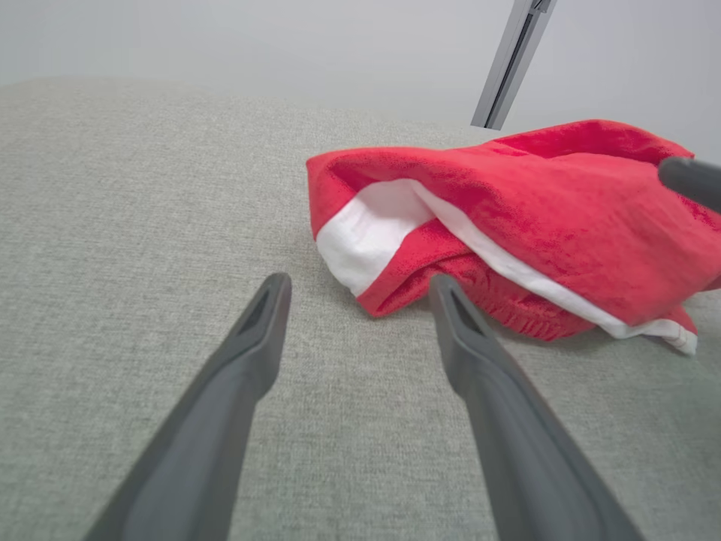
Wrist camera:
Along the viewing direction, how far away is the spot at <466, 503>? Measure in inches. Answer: 5.1
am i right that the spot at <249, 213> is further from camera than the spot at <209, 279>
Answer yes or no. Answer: yes
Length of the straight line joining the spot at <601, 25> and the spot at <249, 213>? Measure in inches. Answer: 28.2
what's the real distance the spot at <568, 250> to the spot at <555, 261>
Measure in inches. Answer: 0.3
